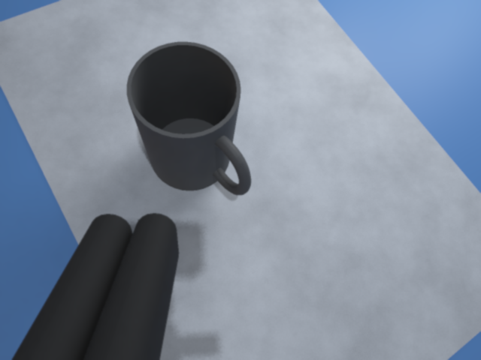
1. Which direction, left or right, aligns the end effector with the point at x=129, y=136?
left
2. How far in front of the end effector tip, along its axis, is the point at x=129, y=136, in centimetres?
25.4
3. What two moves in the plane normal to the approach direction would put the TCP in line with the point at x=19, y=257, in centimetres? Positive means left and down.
[15.5, 14.0]
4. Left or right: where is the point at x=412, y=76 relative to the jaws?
right
